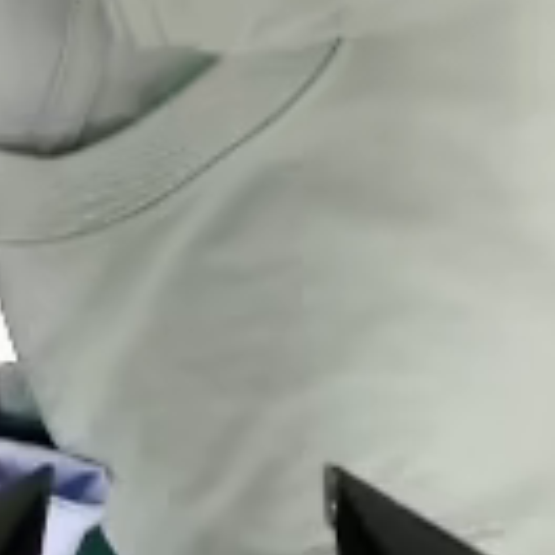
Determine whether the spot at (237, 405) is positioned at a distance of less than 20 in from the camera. yes
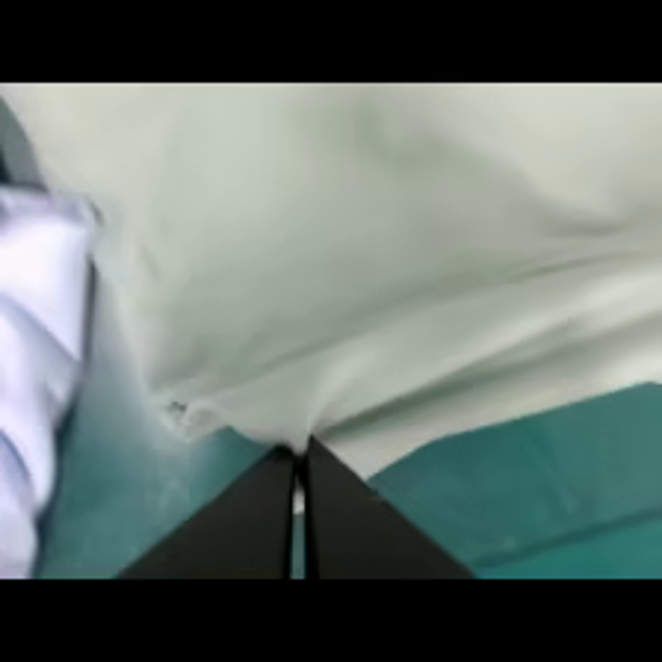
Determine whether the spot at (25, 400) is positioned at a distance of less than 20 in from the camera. yes
